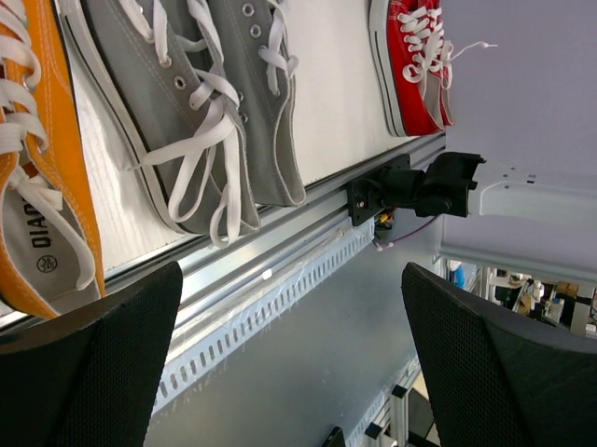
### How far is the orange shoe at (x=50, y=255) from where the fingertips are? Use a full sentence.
The gap from the gripper tips to the orange shoe at (x=50, y=255) is around 0.171 meters.

